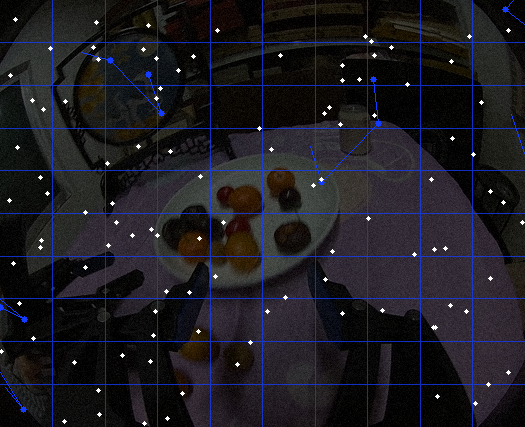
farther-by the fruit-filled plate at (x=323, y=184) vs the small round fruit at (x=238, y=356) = 13 centimeters
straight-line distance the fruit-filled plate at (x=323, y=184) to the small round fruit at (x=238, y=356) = 23 centimeters
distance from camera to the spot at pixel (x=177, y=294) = 8 centimeters
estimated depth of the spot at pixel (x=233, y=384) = 13 centimeters
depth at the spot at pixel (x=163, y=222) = 28 centimeters
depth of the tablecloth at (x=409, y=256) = 17 centimeters
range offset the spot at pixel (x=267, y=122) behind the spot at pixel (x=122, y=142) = 65 centimeters
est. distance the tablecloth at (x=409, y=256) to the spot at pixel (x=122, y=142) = 60 centimeters
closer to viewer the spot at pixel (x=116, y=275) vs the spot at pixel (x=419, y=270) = the spot at pixel (x=419, y=270)
